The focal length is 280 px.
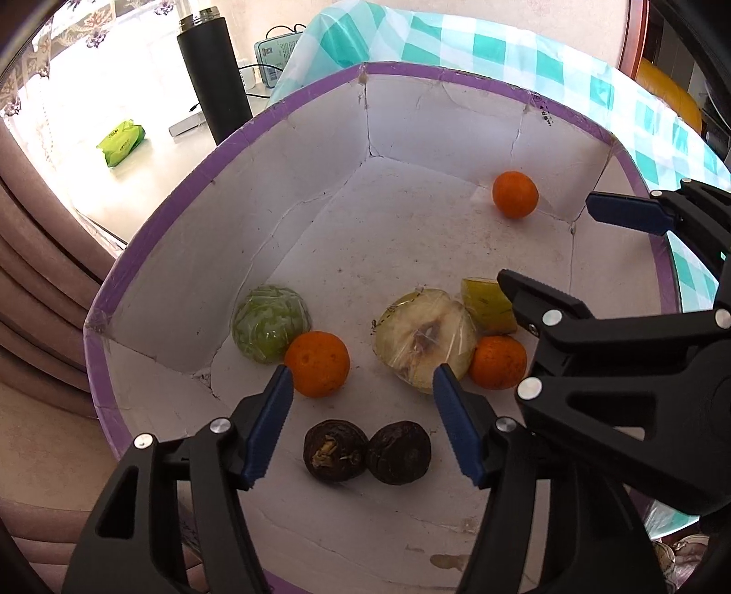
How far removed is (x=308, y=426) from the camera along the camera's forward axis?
17.2 centimetres

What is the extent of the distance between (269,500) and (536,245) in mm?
274

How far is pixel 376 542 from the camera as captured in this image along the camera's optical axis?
0.102 meters

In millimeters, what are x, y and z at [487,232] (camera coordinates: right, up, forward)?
(110, 62, 232)

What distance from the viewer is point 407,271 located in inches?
8.69

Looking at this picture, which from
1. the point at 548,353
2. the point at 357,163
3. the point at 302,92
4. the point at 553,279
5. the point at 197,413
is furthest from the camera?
the point at 357,163

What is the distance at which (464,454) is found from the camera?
7.4cm

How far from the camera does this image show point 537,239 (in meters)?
0.225

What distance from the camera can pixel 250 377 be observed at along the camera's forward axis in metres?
0.190

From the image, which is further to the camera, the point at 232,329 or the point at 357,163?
the point at 357,163

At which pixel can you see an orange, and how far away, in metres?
(317, 363), 0.160 metres

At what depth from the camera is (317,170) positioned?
0.232 metres

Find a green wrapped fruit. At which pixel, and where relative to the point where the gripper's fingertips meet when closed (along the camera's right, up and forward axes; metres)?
(270, 322), offset (-0.061, 0.021, 0.045)

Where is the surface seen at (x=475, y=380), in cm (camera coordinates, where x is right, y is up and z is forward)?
(6.7, -4.8, 15.7)

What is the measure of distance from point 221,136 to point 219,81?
0.085m

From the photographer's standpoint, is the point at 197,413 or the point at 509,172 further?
the point at 509,172

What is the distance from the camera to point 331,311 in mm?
210

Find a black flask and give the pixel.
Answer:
(212, 82)

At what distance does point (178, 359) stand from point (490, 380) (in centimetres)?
20.3

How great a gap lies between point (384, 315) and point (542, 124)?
219mm

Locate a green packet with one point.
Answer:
(121, 141)
